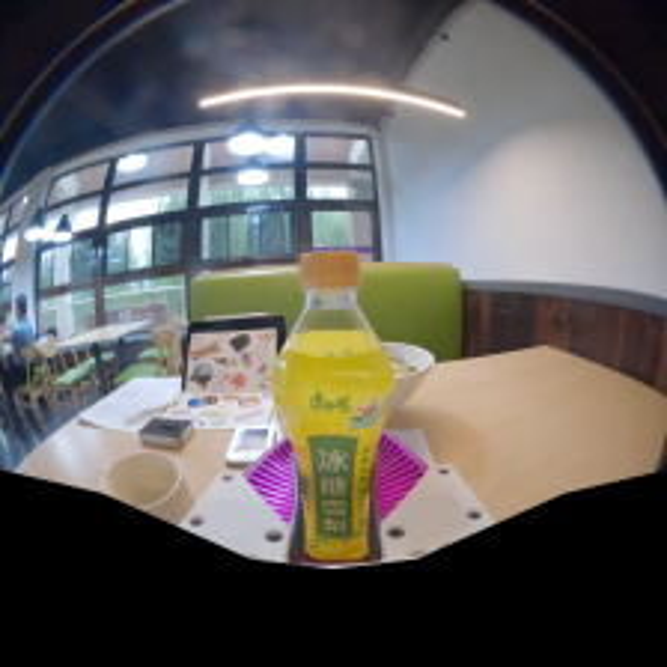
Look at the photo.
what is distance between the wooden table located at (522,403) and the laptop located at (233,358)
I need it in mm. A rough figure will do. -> 599 millimetres
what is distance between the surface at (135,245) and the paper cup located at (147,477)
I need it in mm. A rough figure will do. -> 3376 millimetres
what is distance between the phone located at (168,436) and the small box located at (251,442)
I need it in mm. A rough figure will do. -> 132 millimetres
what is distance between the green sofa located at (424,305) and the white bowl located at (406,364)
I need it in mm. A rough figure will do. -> 863 millimetres
